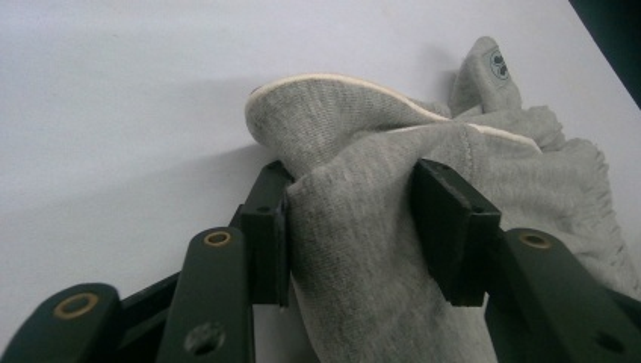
**Question:** Given pixel column 280, row 68 and the grey cloth near column 348, row 129, return the one farther from the camera.
**Answer:** pixel column 280, row 68

**Question:** Given pixel column 404, row 61 and pixel column 505, row 139, return the one farther from the camera.
**Answer:** pixel column 404, row 61

**Question:** Quick check: how far is pixel column 201, row 111 from pixel column 159, row 133? Measure in cm.
**Answer:** approximately 1.7 centimeters

**Question:** camera to pixel column 201, row 111 distance pls
Measure in cm.
**Answer:** approximately 11.7 centimeters

**Question:** Guess how far pixel column 159, row 133 is from the lens. Measure in cm.
**Answer:** approximately 10.8 centimeters

**Question:** 20 centimeters: is pixel column 180, row 123 farther than that from the camera?
**Answer:** no

**Question:** Could you tell me how far apart the grey cloth near column 348, row 129 and pixel column 404, row 61 really are? Measure in cm.
**Answer:** approximately 11.5 centimeters

